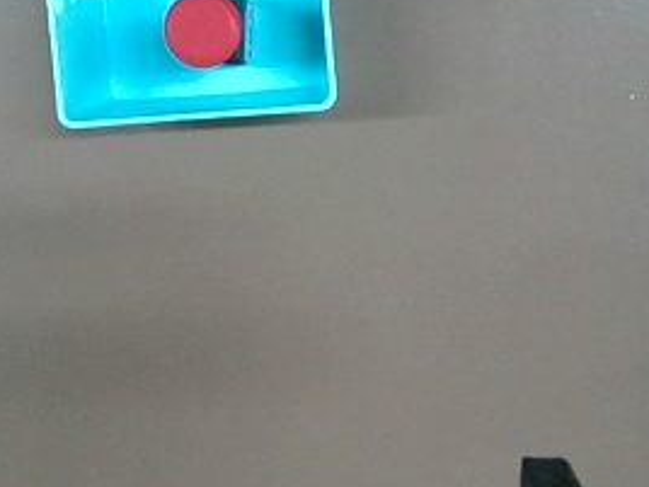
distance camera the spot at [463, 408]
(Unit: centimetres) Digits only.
57.0

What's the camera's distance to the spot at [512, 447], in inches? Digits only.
22.6

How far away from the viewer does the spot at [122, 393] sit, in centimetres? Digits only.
58.0

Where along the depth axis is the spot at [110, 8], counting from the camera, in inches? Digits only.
20.9

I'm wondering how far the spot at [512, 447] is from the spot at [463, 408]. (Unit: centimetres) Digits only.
3.7

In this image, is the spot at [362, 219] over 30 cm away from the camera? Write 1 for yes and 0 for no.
1

